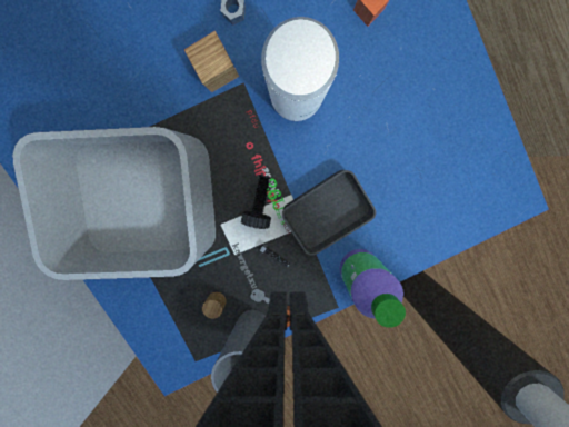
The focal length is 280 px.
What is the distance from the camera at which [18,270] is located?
1.775ft

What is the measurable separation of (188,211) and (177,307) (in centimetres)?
18.4

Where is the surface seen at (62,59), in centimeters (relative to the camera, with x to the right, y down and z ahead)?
(-28.0, -19.4, 34.8)

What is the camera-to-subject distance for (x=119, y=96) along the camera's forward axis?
354 mm

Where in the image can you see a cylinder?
(213,305)

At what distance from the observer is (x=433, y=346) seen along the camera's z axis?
1.19 metres

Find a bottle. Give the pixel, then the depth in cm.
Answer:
[372, 288], 28.9 cm

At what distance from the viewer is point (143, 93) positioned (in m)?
0.35

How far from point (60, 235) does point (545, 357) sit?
1.74 m

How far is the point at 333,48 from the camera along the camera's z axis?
0.23 m

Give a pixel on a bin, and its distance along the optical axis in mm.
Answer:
(116, 201), 375 mm

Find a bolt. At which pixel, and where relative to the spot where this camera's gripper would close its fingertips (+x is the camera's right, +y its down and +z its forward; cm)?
[258,208], offset (-3.5, -4.7, 22.0)

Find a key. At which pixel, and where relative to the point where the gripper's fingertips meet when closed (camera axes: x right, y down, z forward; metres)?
(259,296), offset (-0.038, 0.078, 0.265)

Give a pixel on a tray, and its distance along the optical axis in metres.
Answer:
(328, 211), 0.372 metres

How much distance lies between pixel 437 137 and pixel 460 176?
61mm

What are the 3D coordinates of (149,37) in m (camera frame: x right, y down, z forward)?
(-0.168, -0.219, 0.342)

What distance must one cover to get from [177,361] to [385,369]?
1.10m

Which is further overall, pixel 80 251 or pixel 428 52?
pixel 80 251

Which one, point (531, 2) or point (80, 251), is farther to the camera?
point (531, 2)

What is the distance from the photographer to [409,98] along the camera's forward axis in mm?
349

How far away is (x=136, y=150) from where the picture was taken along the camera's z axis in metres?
0.36

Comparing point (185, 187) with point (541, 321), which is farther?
point (541, 321)

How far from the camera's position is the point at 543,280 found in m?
1.13
